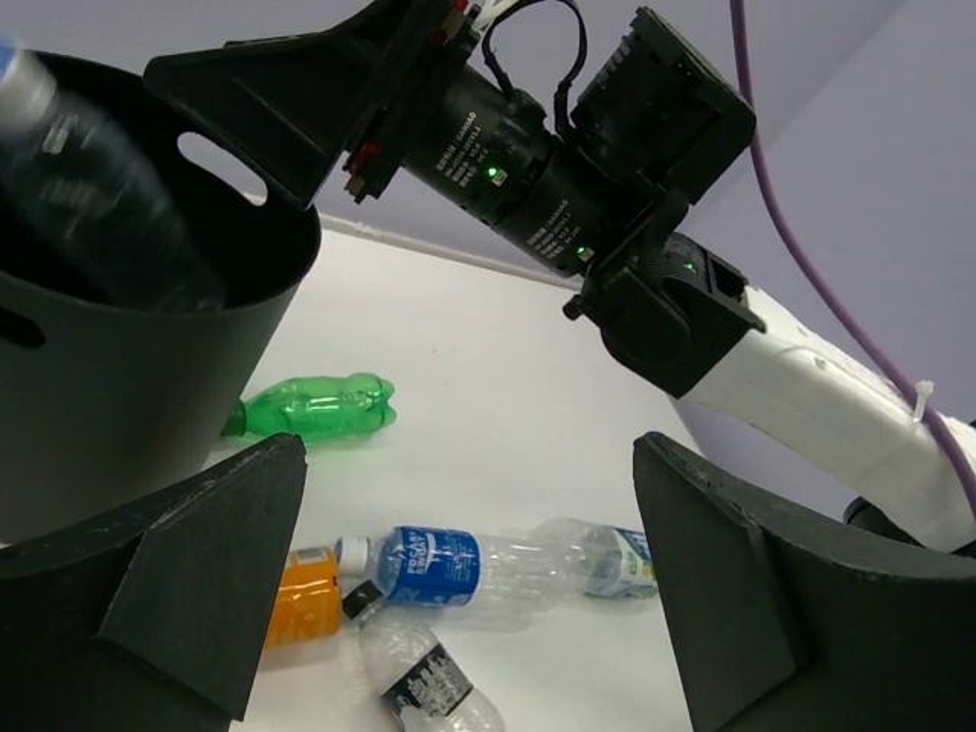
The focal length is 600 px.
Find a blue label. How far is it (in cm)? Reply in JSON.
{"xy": [443, 560], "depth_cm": 47.9}
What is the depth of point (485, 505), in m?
0.62
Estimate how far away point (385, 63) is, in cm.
21.1
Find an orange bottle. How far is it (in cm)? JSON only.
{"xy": [307, 613], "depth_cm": 39.2}
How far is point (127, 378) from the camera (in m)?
0.28
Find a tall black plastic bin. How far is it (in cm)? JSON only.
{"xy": [116, 397], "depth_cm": 29.2}
